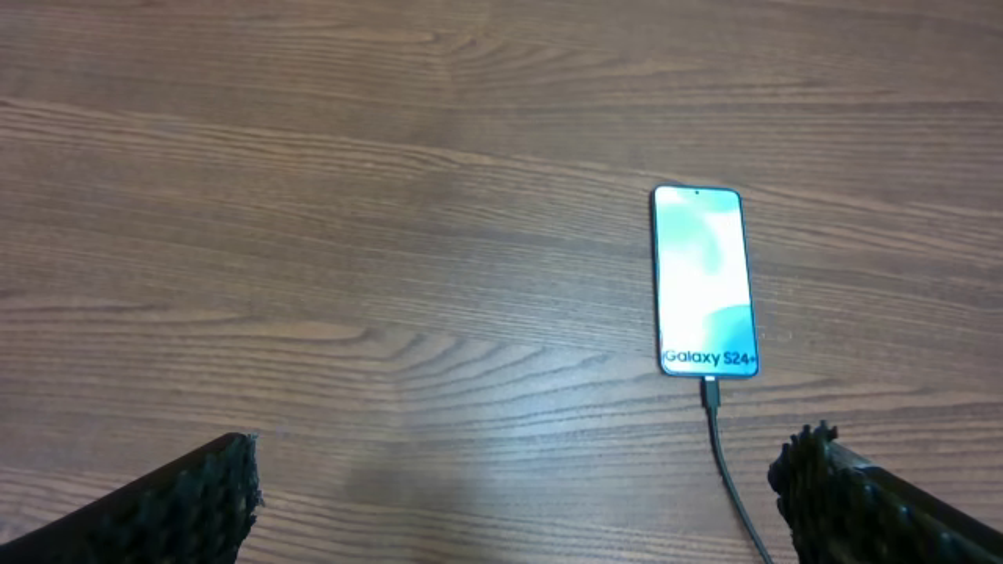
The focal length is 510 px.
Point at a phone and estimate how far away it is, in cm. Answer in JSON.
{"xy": [709, 347], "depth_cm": 38.6}
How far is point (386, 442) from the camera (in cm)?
35.9
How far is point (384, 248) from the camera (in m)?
0.404
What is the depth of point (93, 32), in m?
0.452
